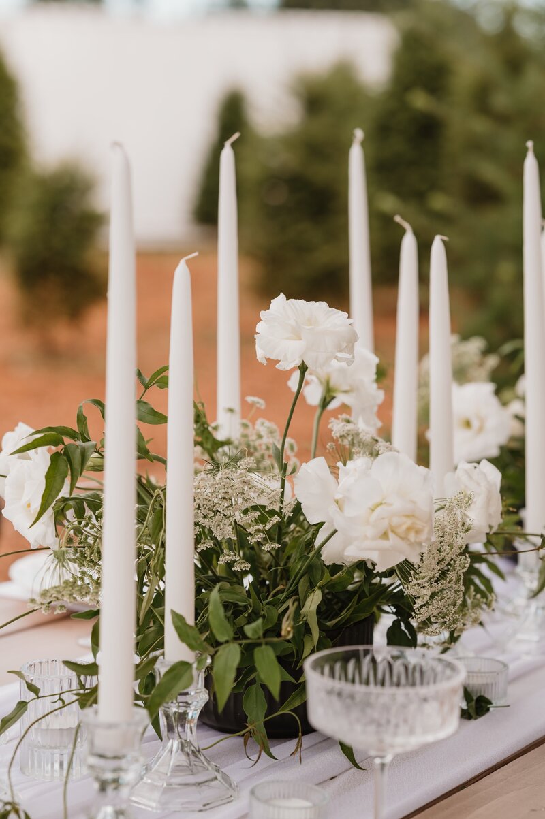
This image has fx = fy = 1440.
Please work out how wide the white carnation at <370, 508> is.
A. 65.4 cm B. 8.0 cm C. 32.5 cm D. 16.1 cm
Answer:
B
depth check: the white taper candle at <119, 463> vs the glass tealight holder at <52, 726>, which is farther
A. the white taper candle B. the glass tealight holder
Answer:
B
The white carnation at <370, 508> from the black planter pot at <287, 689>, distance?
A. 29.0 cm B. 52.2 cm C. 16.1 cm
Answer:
C
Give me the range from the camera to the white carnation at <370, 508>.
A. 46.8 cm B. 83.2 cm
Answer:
B
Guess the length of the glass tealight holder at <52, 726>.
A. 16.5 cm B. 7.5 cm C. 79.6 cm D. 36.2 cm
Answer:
B
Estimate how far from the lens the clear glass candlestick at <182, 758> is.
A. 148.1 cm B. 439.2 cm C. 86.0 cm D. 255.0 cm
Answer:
C
